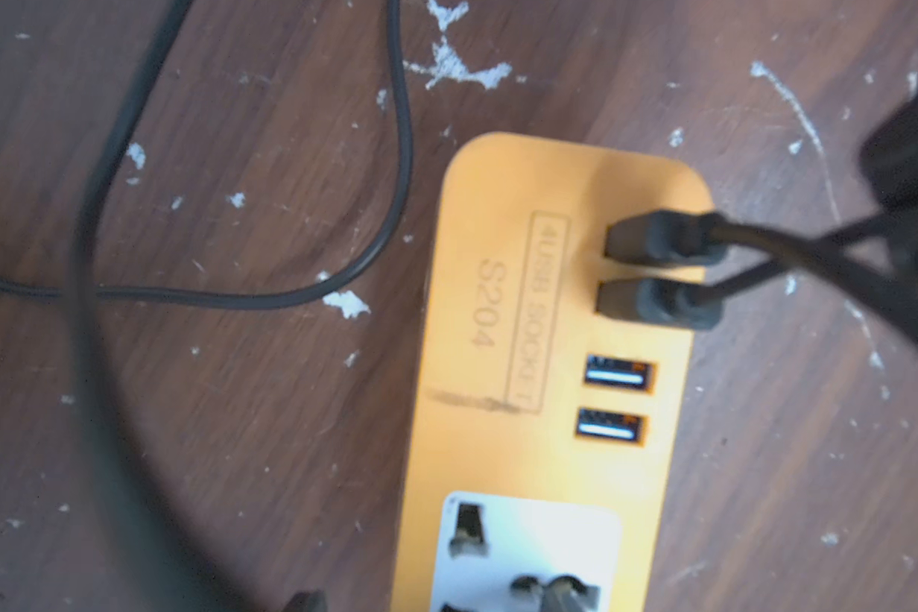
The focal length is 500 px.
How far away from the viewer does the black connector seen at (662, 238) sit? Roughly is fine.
8 cm
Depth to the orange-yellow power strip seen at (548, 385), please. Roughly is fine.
9 cm
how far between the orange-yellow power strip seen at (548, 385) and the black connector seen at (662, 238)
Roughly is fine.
3 cm
